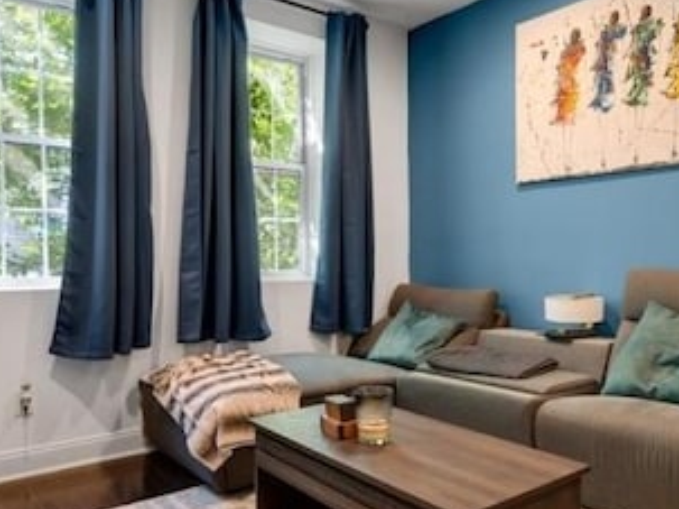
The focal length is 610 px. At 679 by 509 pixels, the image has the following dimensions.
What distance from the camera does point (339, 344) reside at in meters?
4.26

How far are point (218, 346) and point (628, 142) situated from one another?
2.56 metres

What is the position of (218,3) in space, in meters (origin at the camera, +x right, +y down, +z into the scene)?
(-0.68, -1.45, 3.54)

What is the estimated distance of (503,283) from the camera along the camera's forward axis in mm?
3893

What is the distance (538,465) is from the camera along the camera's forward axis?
1.71m

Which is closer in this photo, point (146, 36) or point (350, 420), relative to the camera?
point (350, 420)

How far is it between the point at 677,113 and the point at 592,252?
2.80 ft

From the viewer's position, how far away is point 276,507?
7.33 ft

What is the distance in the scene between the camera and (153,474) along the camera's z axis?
3.05 metres

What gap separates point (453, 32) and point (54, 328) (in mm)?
3124

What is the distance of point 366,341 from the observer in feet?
13.6

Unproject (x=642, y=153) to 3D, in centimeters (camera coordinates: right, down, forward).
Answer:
(158, -53, 307)

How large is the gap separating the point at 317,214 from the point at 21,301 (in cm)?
189

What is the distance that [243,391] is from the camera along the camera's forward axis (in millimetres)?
2748

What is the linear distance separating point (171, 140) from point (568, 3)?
7.89 feet

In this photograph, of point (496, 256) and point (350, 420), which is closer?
point (350, 420)

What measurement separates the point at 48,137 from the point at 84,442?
1.61 metres

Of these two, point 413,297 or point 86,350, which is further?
point 413,297

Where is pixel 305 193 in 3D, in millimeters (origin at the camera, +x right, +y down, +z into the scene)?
(-223, -433, 4352)

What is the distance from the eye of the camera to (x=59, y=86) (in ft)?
11.2

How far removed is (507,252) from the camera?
3.86m

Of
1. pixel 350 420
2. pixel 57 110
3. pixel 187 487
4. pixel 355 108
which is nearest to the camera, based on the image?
pixel 350 420

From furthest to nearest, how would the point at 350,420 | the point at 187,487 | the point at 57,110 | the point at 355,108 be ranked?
the point at 355,108 → the point at 57,110 → the point at 187,487 → the point at 350,420
